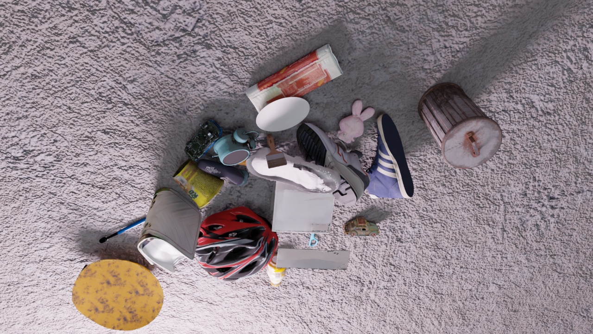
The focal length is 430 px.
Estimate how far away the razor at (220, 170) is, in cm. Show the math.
Opposite edges: (197, 163), (247, 179)
Real size across the view ≈ 13.8 cm
Size in pixels = sqrt((247 - 197)^2 + (179 - 163)^2) = 52 px
Depth = focal length * real size / size in pixels = 430 * 13.8 / 52 = 114.1 cm
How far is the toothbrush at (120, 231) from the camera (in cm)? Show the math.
Opposite edges: (99, 242), (145, 219)
Real size across the view ≈ 15.0 cm
Size in pixels = sqrt((145 - 99)^2 + (242 - 219)^2) = 51 px
Depth = focal length * real size / size in pixels = 430 * 15.0 / 51 = 126.5 cm
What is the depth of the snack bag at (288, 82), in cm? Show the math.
Opposite edges: (252, 103), (337, 58)
Real size across the view ≈ 22.5 cm
Size in pixels = sqrt((337 - 252)^2 + (103 - 58)^2) = 96 px
Depth = focal length * real size / size in pixels = 430 * 22.5 / 96 = 100.8 cm
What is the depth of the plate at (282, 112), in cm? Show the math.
Opposite edges: (256, 124), (309, 103)
Real size across the view ≈ 13.7 cm
Size in pixels = sqrt((309 - 256)^2 + (124 - 103)^2) = 57 px
Depth = focal length * real size / size in pixels = 430 * 13.7 / 57 = 103.4 cm
